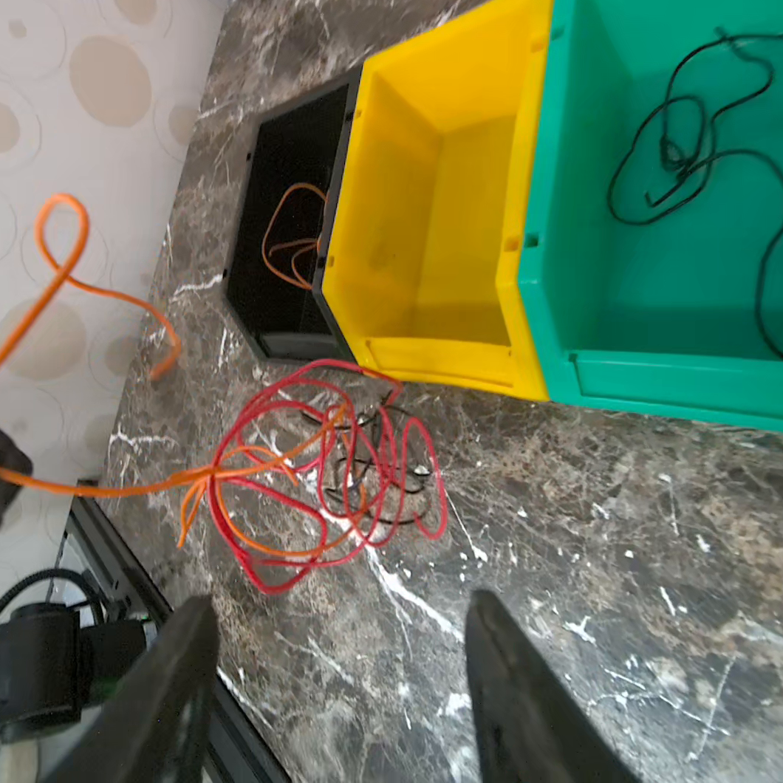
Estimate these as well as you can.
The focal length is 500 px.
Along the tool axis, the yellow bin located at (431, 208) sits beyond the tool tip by 11.1 inches.
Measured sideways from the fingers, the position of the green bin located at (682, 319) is 6.2 inches right.
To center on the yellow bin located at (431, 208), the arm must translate right.
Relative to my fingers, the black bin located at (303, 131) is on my left.
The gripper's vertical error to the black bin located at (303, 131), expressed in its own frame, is 1.8 inches up.
